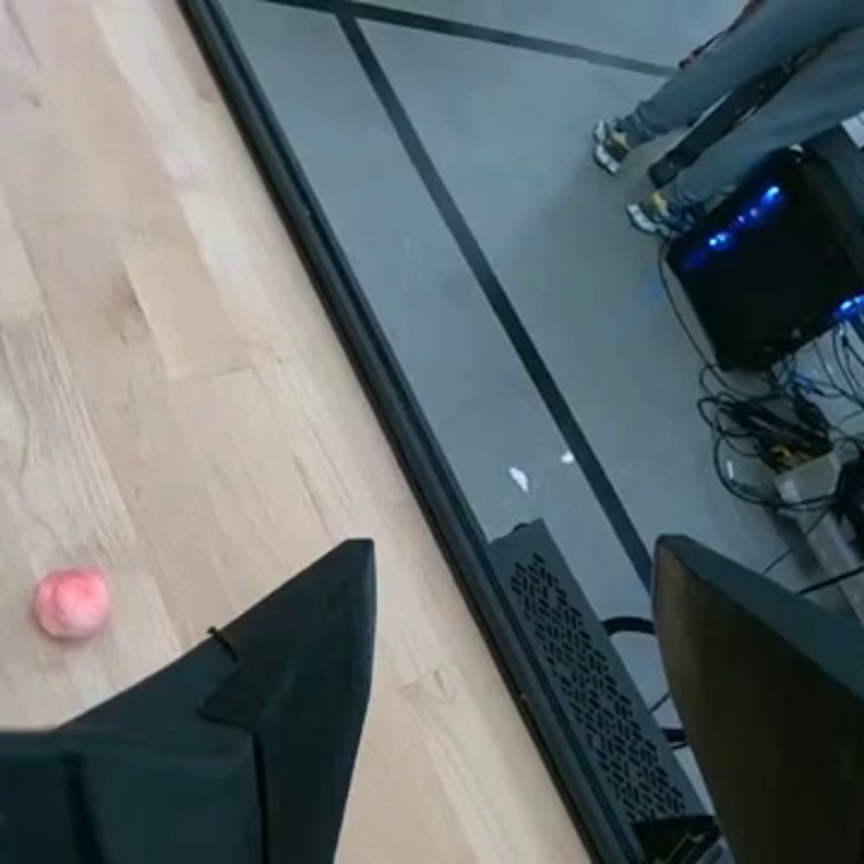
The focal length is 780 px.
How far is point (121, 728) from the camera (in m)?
0.06
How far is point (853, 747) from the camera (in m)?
0.06
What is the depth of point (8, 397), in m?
0.36
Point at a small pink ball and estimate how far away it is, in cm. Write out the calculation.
Pixel: (75, 589)
Endpoints: (34, 604), (109, 604)
Size in the image = 109 - 34 = 75 px
True size ≈ 2.9 cm
Depth = focal length · true size / size in the image = 780 · 2.9 / 75 = 30.2 cm
